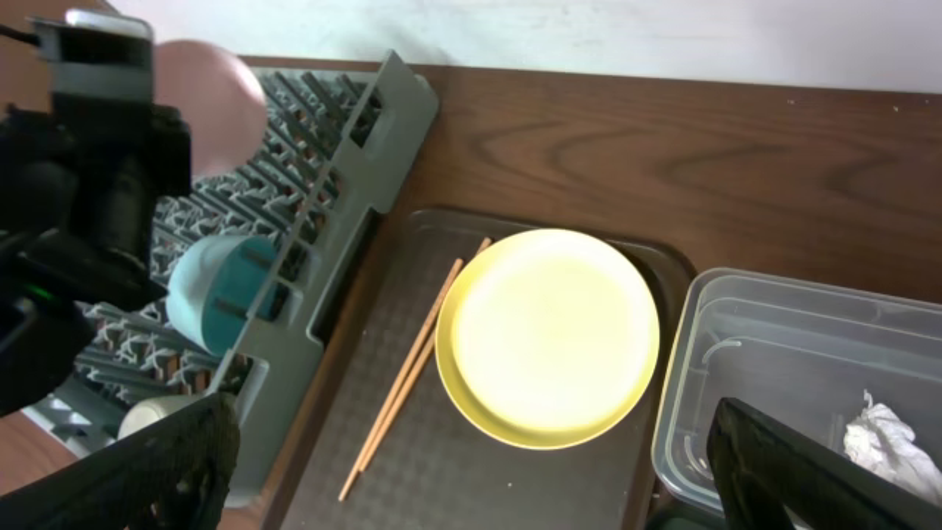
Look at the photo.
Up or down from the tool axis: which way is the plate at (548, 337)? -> down
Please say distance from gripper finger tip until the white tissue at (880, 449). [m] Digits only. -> 0.332
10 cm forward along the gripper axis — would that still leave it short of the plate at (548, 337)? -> Yes.
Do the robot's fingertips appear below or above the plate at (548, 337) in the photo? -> Below.
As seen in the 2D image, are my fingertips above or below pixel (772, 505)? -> Above.
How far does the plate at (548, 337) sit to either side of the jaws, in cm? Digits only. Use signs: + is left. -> -6.8
